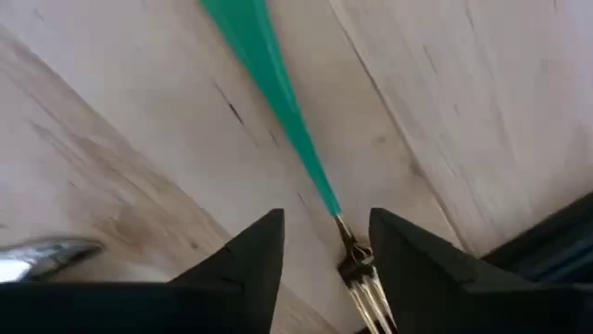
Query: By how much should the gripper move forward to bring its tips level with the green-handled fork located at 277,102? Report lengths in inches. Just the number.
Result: 1.0
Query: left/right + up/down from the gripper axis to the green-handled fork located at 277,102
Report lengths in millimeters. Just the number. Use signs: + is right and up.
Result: [-19, 38]
